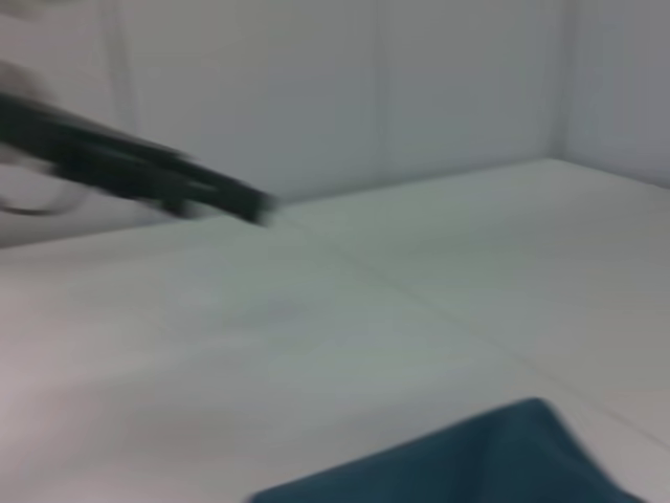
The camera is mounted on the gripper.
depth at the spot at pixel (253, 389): 20 inches
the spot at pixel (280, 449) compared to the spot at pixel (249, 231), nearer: the spot at pixel (280, 449)
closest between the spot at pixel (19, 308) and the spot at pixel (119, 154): the spot at pixel (119, 154)
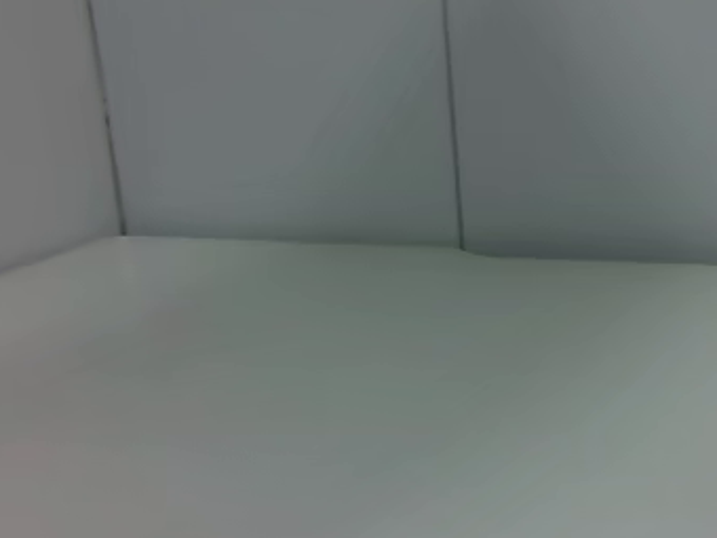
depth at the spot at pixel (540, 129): 41 inches
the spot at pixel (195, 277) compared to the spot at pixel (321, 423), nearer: the spot at pixel (321, 423)
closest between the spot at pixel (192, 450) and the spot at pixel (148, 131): the spot at pixel (192, 450)
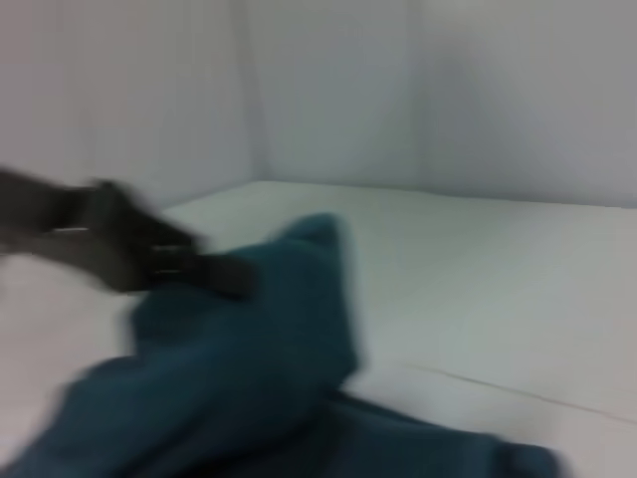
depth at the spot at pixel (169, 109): 43 inches
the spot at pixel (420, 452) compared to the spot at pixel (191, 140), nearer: the spot at pixel (420, 452)
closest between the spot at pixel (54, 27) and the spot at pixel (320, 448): the spot at pixel (320, 448)
